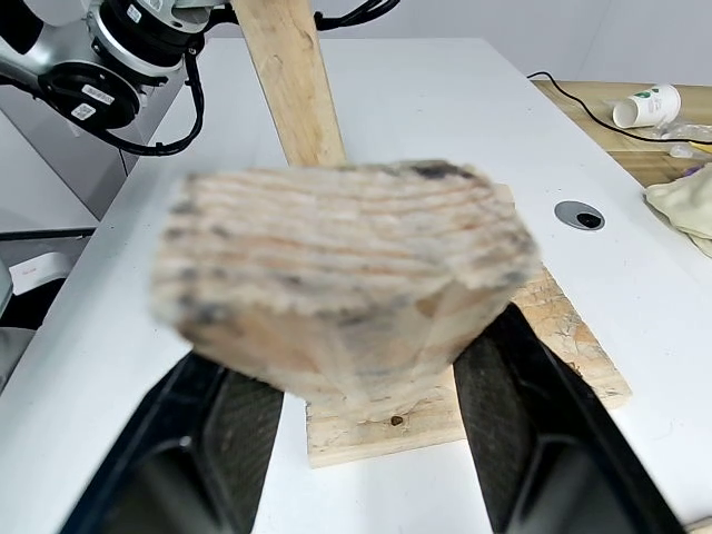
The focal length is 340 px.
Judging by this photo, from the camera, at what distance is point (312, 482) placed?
0.224 meters

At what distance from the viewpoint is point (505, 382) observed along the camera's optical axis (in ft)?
0.206

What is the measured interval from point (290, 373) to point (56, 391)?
30.7cm

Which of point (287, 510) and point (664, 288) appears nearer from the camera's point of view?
point (287, 510)

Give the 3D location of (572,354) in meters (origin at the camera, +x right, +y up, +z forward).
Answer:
(0.162, -0.058, 0.261)

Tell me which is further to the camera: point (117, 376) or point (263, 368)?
point (117, 376)

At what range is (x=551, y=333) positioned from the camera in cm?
27.3

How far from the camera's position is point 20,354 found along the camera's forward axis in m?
0.282

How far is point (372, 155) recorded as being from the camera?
495 millimetres

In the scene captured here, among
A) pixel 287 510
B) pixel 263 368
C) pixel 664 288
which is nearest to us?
pixel 263 368

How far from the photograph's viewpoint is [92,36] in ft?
0.865

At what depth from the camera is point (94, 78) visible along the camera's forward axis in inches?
10.85

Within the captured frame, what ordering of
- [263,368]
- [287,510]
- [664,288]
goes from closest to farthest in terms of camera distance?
[263,368]
[287,510]
[664,288]

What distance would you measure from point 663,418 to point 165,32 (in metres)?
0.481

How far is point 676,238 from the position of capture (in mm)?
381

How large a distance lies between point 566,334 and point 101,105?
43.7 centimetres

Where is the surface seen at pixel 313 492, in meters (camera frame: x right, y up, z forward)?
(-0.032, -0.139, 0.220)

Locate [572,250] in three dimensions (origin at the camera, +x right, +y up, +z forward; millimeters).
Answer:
(228, 31, 367)

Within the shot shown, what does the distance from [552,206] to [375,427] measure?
0.351 meters

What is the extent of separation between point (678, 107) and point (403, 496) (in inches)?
29.92

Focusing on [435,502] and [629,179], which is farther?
[629,179]

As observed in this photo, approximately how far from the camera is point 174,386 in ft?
0.197

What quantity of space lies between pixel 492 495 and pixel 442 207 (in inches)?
2.35
